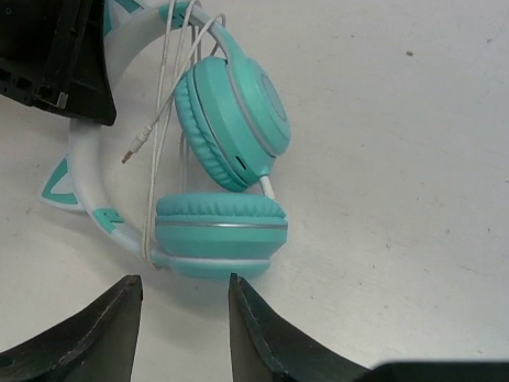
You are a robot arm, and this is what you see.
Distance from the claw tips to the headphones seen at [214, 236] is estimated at 10.2 cm.
